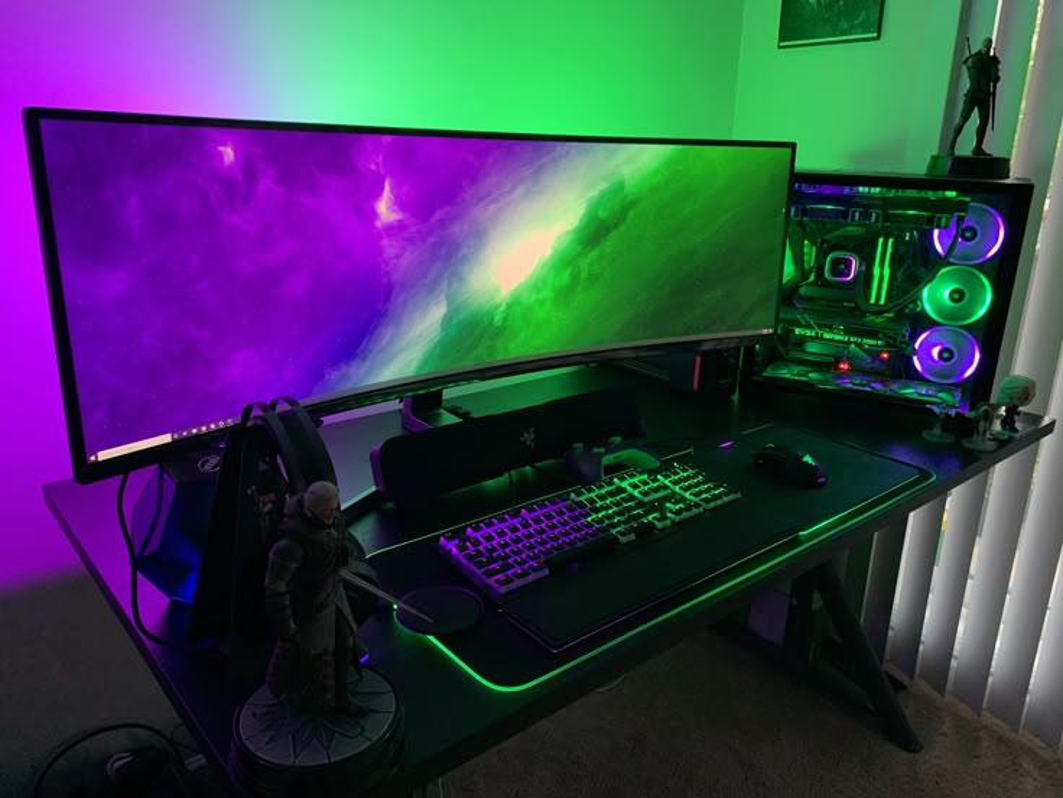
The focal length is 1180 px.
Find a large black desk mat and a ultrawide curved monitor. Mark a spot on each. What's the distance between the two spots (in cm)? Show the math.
Large black desk mat: at (660, 561), depth ≈ 146.8 cm
Ultrawide curved monitor: at (377, 265), depth ≈ 157.8 cm
Offset across the image ≈ 52.7 cm
Depth offset = 157.8 − 146.8 = 11.0 cm
Total distance = √(offset across the image² + depth offset²) = √(52.7² + 11.0²) = 53.8 cm
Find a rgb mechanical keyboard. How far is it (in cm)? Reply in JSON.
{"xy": [578, 526], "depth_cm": 151.6}
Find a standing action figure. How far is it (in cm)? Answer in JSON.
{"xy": [312, 606], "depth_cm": 114.0}
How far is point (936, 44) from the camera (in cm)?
216.4
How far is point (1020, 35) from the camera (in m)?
2.017
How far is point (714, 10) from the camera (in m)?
2.481
